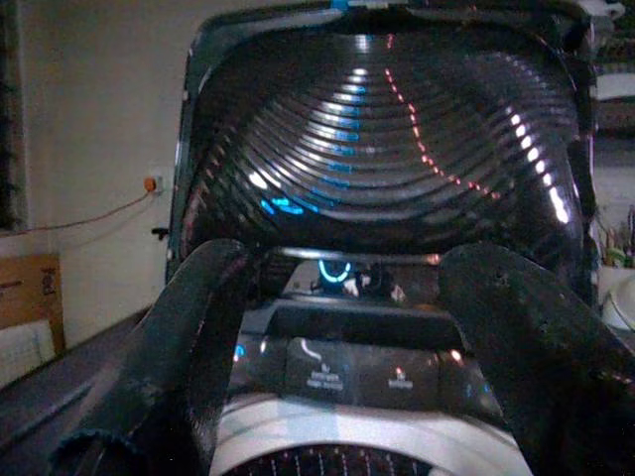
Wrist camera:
Tell me if the spot at x=191, y=142 is beyond 92 cm from the camera.

no

Depth of the control panel located at x=366, y=362 from the viewer? Round it. Tell me briefly.

That's 45 cm.

Where along the depth axis is the spot at x=252, y=141, counting from the camera? Round it. Tell me briefly.

47 cm or so.

Which one is closer to the lens, the spot at x=471, y=129 or the spot at x=515, y=285, in this image? Tell me briefly.

The spot at x=515, y=285 is closest.

Give me the range from the camera to the spot at x=374, y=189. Round it. Tell me briefly.

Its depth is about 44 cm.

Looking at this photo, what's the depth of the spot at x=553, y=116? Round it. Tell me briefly.

Maybe 43 cm.

What is the distance between the camera and the spot at x=571, y=368? Round it. Tell me briefly.

6 cm.

